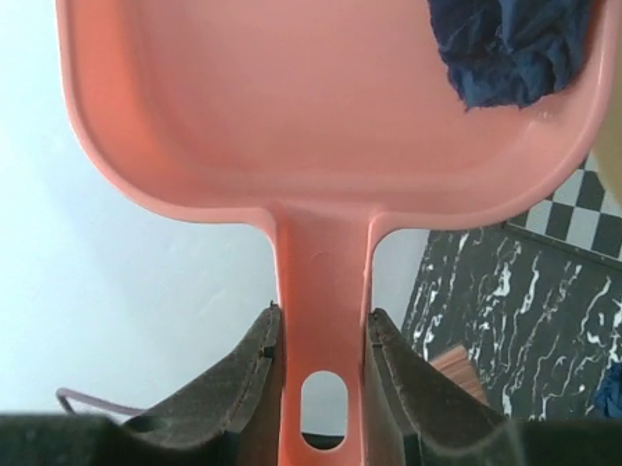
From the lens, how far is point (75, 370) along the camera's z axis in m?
0.917

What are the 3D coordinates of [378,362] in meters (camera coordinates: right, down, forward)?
(0.013, 0.025, 0.104)

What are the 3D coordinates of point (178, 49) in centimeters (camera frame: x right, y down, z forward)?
(-3.8, -5.3, 16.0)

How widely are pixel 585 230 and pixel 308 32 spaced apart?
427 mm

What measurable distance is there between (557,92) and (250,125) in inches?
3.38

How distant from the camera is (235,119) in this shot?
0.162 metres

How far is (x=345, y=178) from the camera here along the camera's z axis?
0.525ft

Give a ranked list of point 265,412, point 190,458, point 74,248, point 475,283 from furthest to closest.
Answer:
point 74,248 → point 475,283 → point 265,412 → point 190,458

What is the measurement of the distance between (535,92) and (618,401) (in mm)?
386

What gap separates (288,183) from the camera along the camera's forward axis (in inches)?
6.30

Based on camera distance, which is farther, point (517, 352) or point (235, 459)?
point (517, 352)

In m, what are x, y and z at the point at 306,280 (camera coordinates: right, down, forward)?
(-0.001, 0.012, 0.142)

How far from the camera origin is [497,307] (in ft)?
2.131

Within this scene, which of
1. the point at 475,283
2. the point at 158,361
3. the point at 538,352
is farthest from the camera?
the point at 158,361

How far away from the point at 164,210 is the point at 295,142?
0.044 meters

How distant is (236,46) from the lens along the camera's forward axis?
0.158 meters

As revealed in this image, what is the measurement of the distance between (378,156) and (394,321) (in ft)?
2.705

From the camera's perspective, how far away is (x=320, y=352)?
14.3 cm

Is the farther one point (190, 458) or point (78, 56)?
point (78, 56)

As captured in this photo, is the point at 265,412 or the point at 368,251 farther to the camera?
the point at 368,251

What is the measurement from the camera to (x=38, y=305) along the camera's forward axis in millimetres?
871

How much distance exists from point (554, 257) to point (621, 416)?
0.187 meters

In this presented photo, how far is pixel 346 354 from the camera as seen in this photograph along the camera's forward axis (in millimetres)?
142
